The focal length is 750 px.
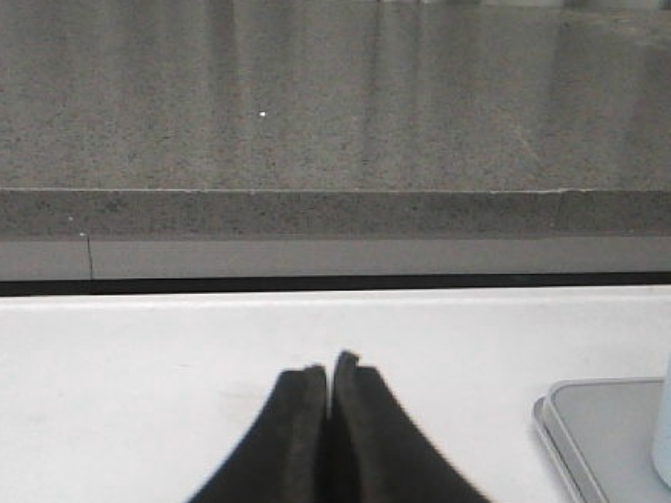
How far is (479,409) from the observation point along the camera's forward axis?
1.709 ft

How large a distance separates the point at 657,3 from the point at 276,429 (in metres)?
1.285

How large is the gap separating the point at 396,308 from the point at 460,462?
16.5cm

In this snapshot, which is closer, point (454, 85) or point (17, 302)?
point (17, 302)

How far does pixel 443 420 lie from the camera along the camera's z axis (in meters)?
0.510

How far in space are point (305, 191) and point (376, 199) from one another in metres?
0.056

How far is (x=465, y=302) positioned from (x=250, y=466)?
55.5 cm

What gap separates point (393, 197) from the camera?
588 mm

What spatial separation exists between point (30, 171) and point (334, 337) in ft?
0.869

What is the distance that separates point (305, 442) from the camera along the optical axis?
0.318 ft

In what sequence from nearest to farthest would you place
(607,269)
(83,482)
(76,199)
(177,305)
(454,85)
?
(83,482), (76,199), (177,305), (607,269), (454,85)

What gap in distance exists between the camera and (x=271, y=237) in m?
0.600

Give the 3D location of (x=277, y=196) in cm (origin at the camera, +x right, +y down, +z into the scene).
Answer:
(-4.4, -4.3, 57.7)

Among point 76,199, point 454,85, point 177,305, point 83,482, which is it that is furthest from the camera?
point 454,85

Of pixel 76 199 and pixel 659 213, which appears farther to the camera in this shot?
pixel 659 213

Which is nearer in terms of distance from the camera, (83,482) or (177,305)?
(83,482)

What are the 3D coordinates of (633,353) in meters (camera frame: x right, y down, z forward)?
(0.229, 0.078, 0.588)

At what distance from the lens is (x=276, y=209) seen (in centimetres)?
58.3

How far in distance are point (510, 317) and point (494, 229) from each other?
73 millimetres

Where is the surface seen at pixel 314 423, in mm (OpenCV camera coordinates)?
(-3, 23, 103)

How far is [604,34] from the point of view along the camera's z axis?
3.425 ft

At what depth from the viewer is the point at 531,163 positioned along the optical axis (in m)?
0.647

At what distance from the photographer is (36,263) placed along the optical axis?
1.948 ft
